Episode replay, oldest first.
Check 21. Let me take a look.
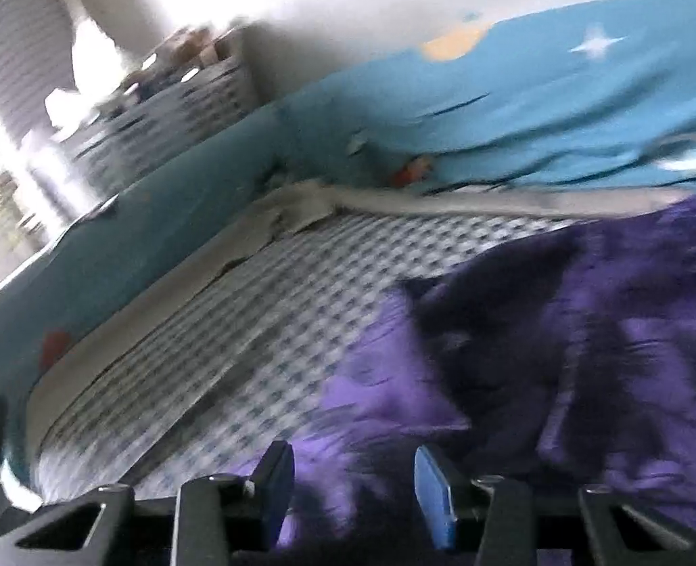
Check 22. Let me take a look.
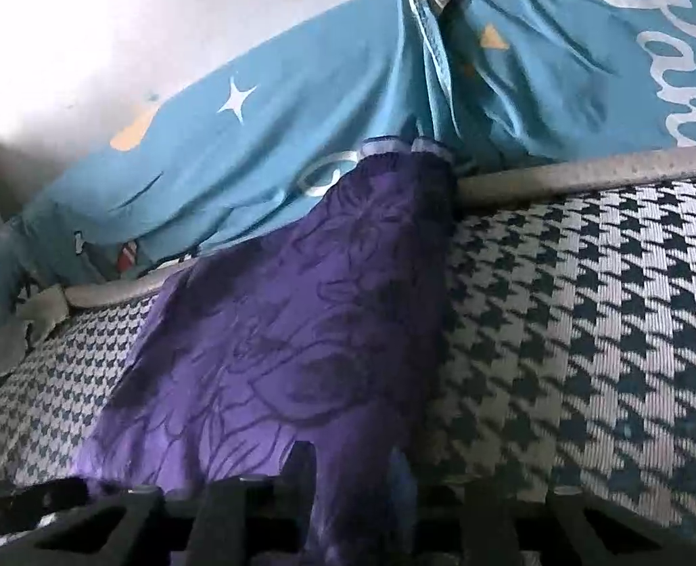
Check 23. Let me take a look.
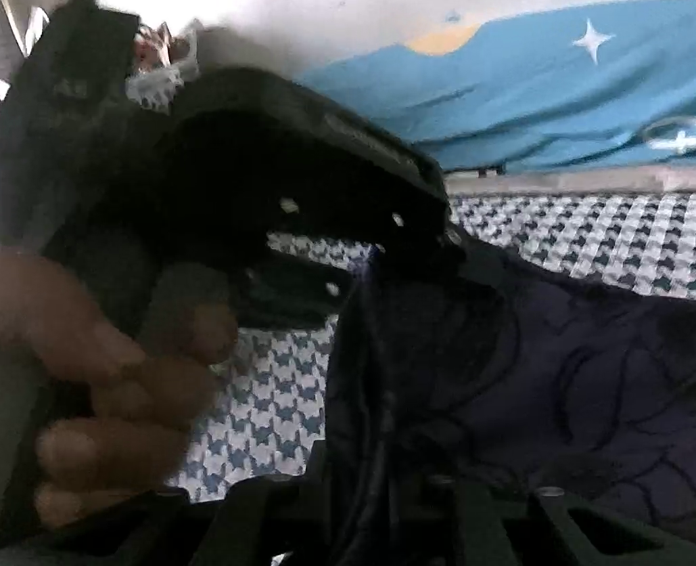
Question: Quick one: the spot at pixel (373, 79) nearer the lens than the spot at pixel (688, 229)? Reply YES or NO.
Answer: NO

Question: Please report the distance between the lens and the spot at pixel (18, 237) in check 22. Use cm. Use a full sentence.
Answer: The distance from the camera to the spot at pixel (18, 237) in check 22 is 68.0 centimeters.

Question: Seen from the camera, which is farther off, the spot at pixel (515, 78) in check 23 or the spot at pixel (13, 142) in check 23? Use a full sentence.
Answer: Ranking the spot at pixel (515, 78) in check 23 and the spot at pixel (13, 142) in check 23 by depth, the farther comes out as the spot at pixel (515, 78) in check 23.

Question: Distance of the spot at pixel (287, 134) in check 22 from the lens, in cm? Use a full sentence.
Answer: Looking through the camera, the spot at pixel (287, 134) in check 22 is about 42.0 centimeters away.

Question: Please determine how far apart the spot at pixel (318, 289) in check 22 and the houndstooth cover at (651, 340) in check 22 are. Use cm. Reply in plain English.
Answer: Straight-line distance, the spot at pixel (318, 289) in check 22 to the houndstooth cover at (651, 340) in check 22: 16.5 centimeters.

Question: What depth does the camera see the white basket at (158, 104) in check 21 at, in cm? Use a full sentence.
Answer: From the lens, the white basket at (158, 104) in check 21 is about 74.5 centimeters away.

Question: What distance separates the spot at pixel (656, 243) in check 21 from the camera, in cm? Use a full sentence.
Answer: The distance between the lens and the spot at pixel (656, 243) in check 21 is 27.5 centimeters.

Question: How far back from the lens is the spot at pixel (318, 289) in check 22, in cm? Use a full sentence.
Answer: The depth of the spot at pixel (318, 289) in check 22 is 26.4 centimeters.

